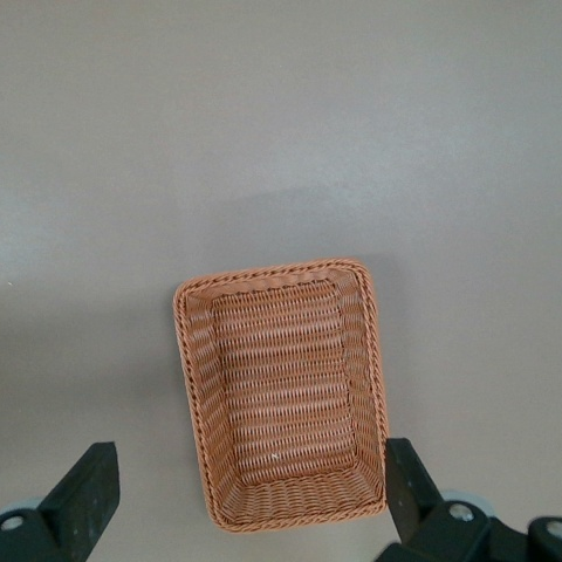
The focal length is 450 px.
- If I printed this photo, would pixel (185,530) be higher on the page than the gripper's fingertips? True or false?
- False
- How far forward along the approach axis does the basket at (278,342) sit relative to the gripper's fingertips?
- About 0.437 metres
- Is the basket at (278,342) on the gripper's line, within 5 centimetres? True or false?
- False
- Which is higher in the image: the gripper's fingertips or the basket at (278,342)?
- The basket at (278,342)
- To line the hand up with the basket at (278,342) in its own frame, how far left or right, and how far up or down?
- Right by 0.009 metres; down by 0.071 metres
